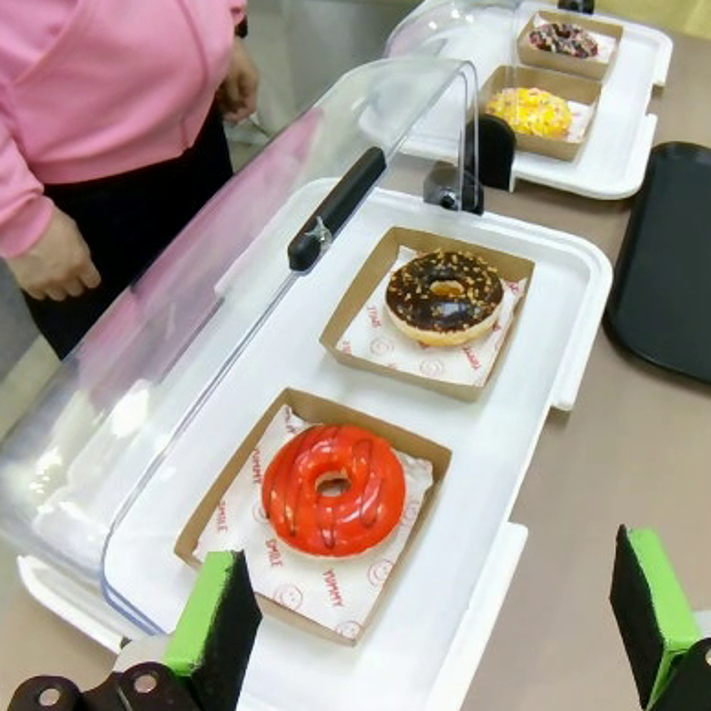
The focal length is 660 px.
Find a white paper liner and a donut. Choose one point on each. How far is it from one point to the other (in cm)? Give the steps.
White paper liner: at (334, 592), depth ≈ 40.3 cm
Donut: at (317, 519), depth ≈ 40.0 cm
Difference in the image plane ≈ 5.0 cm
Depth difference = 40.3 - 40.0 = 0.3 cm
Straight-line distance = √(difference in the image plane² + depth difference²) = √(5.0² + 0.3²) = 5.0 cm
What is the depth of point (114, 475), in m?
0.264
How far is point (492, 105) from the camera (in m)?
0.710
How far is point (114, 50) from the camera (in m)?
0.583
